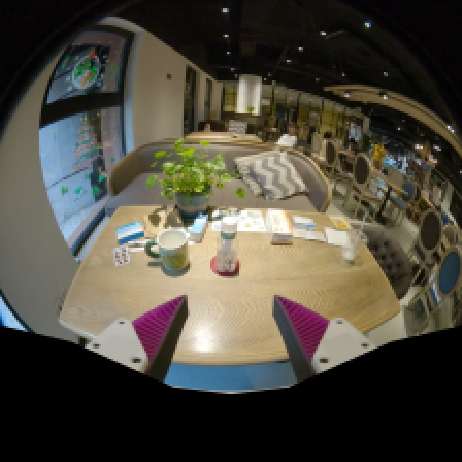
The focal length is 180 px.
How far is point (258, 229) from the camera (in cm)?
68.6
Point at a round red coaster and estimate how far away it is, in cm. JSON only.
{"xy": [234, 273], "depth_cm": 51.3}
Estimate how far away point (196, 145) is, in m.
1.520
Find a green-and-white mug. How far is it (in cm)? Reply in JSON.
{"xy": [172, 248], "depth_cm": 43.6}
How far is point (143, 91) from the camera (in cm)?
136.5
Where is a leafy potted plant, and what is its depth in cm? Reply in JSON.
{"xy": [190, 178], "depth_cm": 58.4}
